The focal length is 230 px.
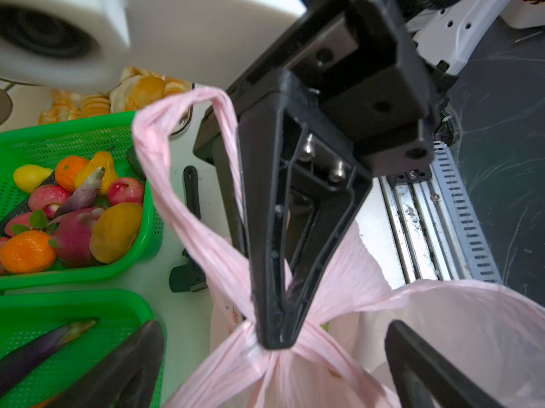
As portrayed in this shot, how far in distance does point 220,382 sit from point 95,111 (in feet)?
2.001

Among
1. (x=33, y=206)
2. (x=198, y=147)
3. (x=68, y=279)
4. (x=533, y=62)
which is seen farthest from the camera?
(x=533, y=62)

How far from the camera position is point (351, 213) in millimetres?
101

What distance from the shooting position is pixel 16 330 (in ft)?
1.277

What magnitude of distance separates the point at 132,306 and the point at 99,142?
0.318 meters

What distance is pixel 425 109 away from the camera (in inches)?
3.34

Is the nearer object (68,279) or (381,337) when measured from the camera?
(381,337)

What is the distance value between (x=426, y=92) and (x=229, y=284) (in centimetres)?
9.8

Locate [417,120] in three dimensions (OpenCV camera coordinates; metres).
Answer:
(0.056, -0.030, 0.087)

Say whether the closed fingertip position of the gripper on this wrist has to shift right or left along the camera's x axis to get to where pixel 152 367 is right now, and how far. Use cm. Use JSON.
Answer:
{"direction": "left", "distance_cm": 4.6}

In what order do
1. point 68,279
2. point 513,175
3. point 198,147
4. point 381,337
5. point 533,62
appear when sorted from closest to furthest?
point 198,147
point 381,337
point 68,279
point 513,175
point 533,62

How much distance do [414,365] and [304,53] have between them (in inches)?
4.13

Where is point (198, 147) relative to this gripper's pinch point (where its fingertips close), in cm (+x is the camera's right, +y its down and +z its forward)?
(-3.9, -7.8, 2.6)

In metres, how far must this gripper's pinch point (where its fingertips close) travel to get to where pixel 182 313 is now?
0.333

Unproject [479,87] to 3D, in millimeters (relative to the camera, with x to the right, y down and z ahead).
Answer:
(406, -213, 440)

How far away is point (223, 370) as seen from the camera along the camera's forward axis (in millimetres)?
79

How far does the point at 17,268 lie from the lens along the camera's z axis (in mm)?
335

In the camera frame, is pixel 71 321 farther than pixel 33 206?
No

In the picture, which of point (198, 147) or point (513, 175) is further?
point (513, 175)

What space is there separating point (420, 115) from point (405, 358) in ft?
0.273

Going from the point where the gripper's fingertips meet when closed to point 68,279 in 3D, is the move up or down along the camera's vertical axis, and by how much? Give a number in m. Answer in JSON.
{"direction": "down", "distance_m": 0.045}

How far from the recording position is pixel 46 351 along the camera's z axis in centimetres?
34.4

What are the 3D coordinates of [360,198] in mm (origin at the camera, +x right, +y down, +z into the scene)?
(40, -2, 103)

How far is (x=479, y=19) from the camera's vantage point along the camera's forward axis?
0.249m

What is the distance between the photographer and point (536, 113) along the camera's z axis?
405 mm

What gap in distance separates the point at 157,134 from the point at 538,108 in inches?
25.03

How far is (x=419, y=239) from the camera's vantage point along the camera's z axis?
36.0cm
